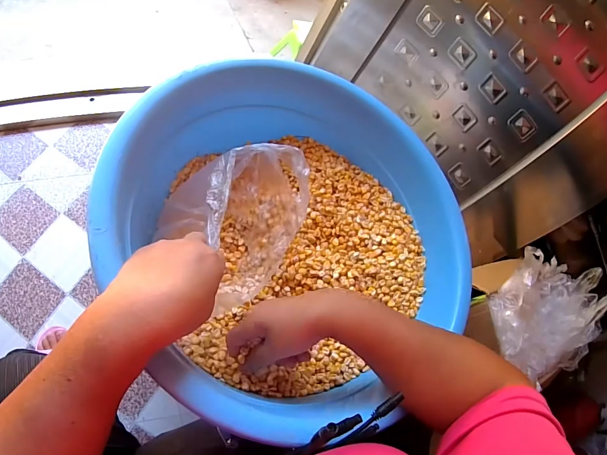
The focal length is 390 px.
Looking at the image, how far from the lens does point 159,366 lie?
0.924ft

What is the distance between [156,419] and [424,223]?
632 millimetres

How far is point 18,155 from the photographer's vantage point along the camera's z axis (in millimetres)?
758

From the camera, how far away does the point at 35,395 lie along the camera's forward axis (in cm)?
20.7

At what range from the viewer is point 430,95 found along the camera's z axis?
75.6 centimetres

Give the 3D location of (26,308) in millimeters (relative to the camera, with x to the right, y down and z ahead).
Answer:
(-572, 176, 645)

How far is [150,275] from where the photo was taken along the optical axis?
0.268m

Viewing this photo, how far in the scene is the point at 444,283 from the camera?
48.8 cm

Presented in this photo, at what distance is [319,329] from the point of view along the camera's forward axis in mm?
356

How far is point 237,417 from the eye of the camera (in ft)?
0.957

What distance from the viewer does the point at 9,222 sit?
693 mm

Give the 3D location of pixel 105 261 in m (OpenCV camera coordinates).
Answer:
(-0.165, 0.029, 0.293)

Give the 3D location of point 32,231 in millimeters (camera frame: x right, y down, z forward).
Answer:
(-604, 8, 716)

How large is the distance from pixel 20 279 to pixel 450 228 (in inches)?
32.49
